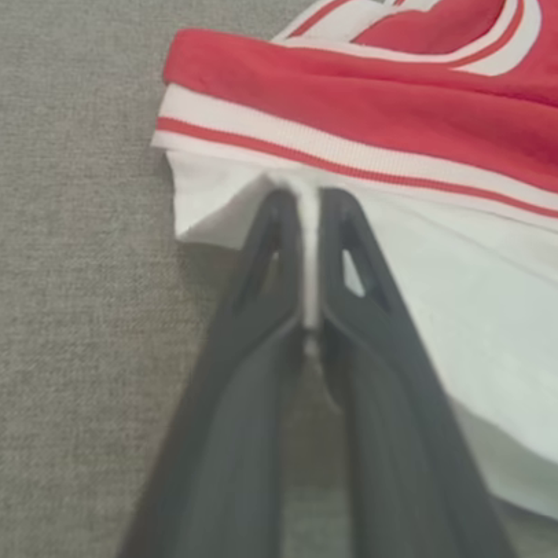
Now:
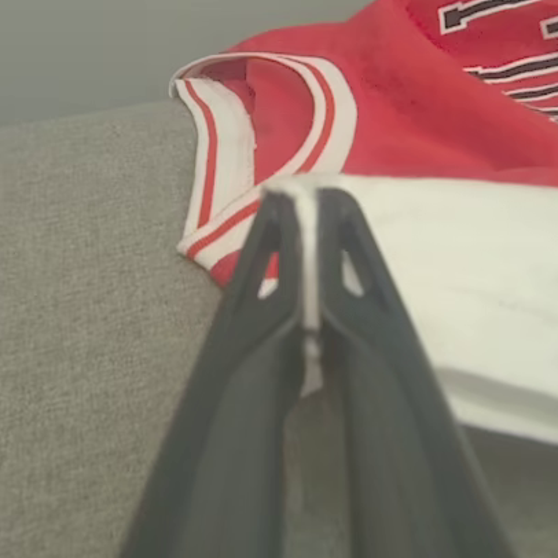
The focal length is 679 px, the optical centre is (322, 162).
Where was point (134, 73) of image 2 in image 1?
out of view
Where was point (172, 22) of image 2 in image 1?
out of view
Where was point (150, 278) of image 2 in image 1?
out of view
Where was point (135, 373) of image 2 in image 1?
out of view
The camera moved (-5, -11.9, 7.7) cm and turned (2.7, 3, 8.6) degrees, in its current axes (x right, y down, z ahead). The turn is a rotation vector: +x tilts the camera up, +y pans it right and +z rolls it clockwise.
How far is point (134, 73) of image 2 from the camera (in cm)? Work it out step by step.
Match in image 1: out of view, so can't triangulate
Depth by eye ≈ 51.6 cm
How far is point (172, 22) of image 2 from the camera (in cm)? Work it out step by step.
Match in image 1: out of view, so can't triangulate
Depth by eye ≈ 49.9 cm
